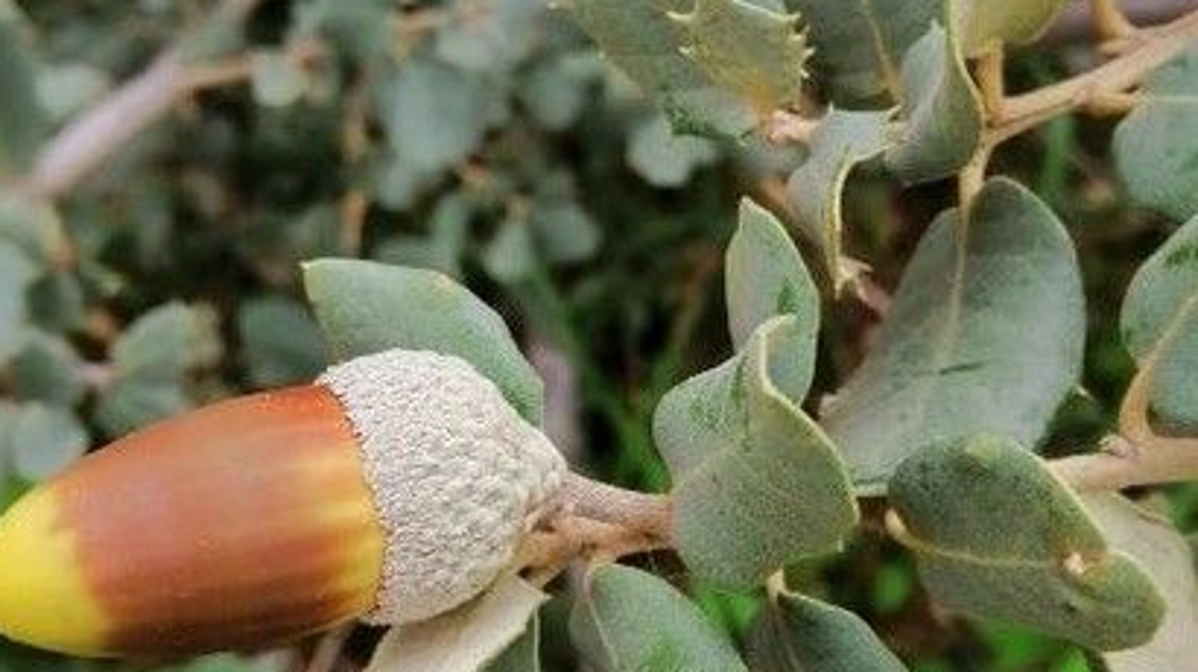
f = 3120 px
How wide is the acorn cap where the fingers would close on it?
0.015m.
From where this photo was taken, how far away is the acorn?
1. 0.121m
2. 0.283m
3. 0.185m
3.
